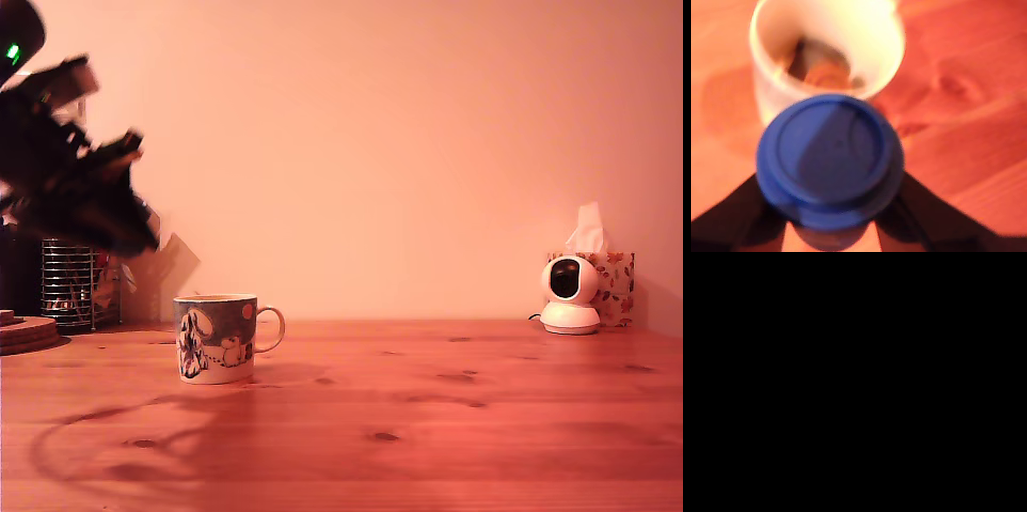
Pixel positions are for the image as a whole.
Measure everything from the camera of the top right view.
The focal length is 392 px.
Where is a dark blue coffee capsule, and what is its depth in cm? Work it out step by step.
Position in the image: (828, 156)
Endpoints: (779, 114), (879, 213)
Size in the image = √((879 − 779)² + (213 − 114)²) = 141 px
Real size ≈ 3.4 cm
Depth = focal length × real size ÷ size in the image = 392 × 3.4 ÷ 141 = 9.5 cm
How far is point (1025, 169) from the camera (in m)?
0.279
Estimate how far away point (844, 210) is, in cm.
8.9
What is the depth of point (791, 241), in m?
0.231
